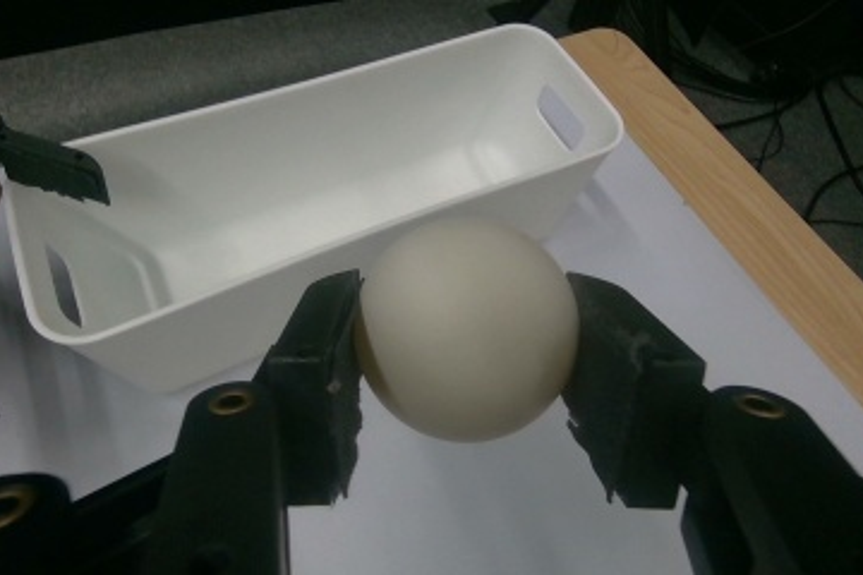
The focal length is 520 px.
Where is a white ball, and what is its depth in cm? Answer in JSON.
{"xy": [468, 317], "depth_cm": 8.1}
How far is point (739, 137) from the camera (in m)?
1.306
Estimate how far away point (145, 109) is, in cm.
116.4
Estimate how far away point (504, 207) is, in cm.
25.9
